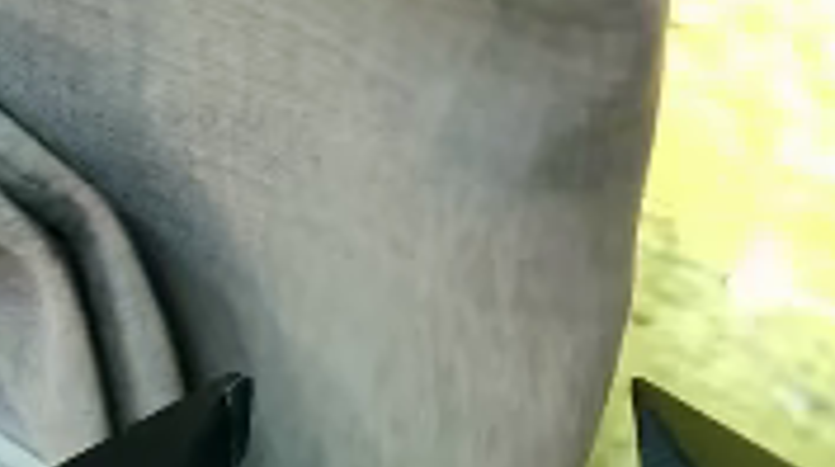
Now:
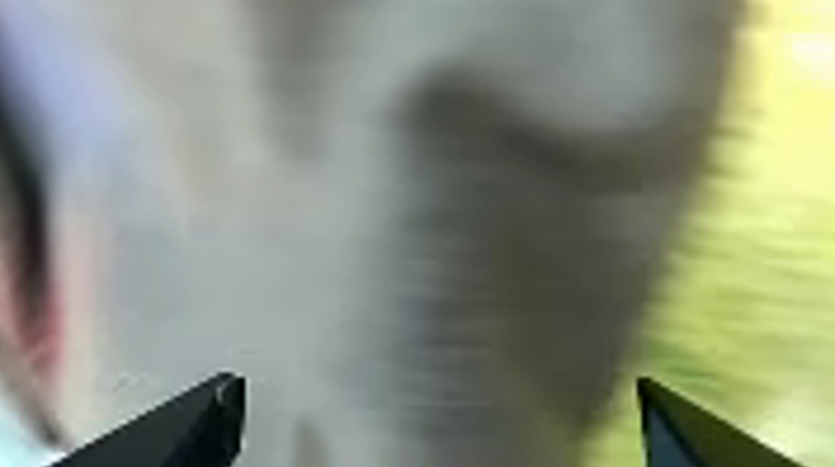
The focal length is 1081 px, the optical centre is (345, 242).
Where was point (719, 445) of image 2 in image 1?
on the gripper
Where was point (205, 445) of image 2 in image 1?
on the gripper
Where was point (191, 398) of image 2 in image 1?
on the gripper
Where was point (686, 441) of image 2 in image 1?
on the gripper
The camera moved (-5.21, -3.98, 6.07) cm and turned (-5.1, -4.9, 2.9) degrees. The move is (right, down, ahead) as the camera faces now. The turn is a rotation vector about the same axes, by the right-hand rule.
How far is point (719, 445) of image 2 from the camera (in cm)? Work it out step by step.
In image 1: it moves with the camera, so can't triangulate
Depth ≈ 13.7 cm
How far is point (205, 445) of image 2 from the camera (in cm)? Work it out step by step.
In image 1: it moves with the camera, so can't triangulate
Depth ≈ 14.8 cm
